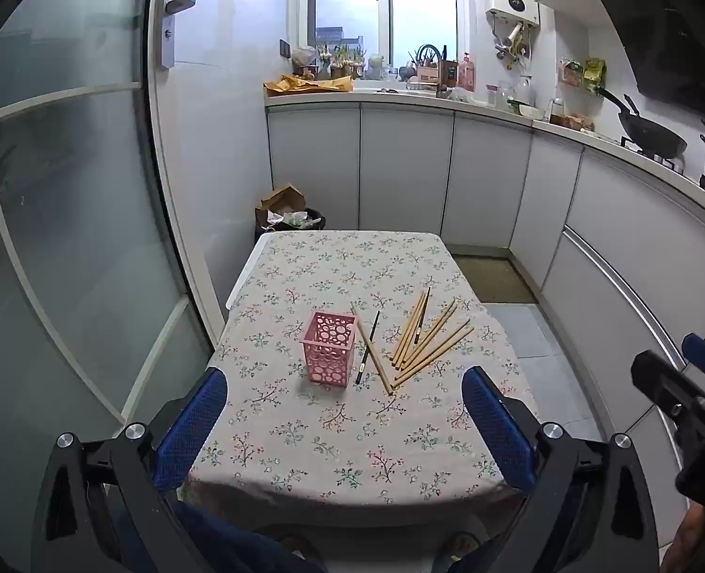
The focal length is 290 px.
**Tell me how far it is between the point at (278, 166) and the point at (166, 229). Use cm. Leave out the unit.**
95.8

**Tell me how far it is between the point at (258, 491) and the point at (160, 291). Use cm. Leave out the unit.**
33.5

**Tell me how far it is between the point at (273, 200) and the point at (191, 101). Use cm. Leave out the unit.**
58.6

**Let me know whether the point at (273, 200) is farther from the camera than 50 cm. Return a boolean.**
true

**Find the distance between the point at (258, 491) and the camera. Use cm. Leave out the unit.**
31.6

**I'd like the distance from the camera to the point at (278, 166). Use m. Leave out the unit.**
1.222

